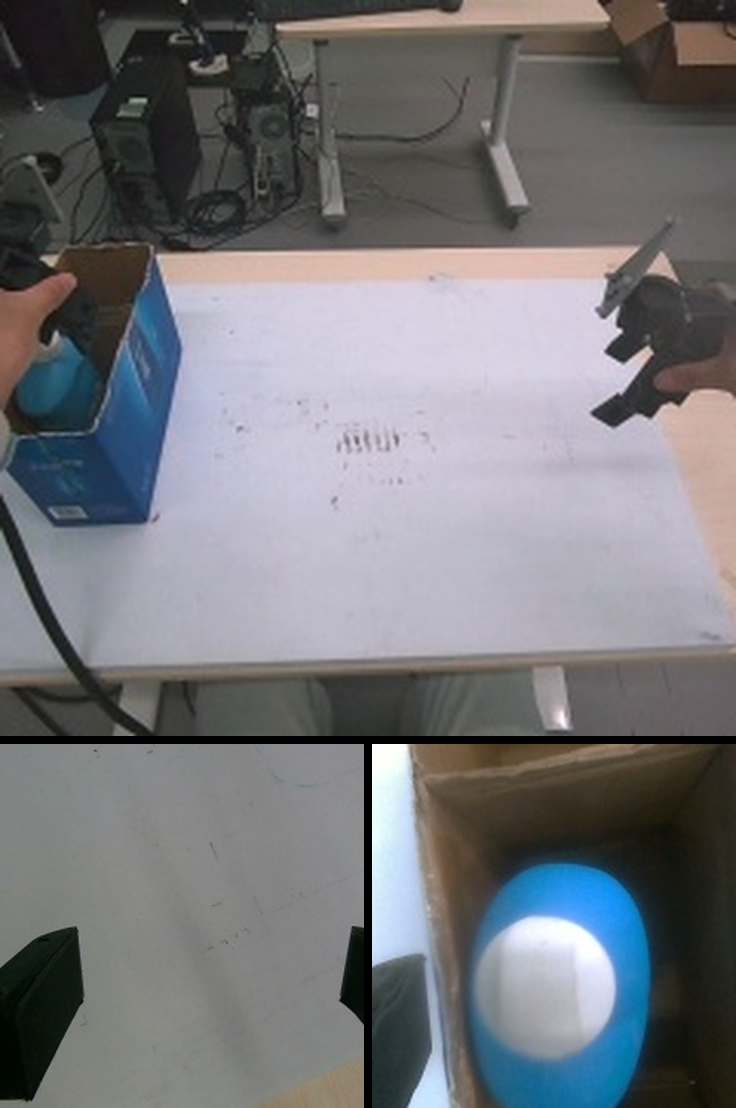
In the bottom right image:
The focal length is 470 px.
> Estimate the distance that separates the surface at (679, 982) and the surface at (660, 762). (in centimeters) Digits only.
15.7
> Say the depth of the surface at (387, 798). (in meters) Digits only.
0.323
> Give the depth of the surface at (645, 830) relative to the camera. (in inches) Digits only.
10.5
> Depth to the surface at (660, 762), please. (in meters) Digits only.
0.152
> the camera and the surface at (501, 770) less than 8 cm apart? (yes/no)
no
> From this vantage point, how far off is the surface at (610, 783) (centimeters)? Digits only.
16.5
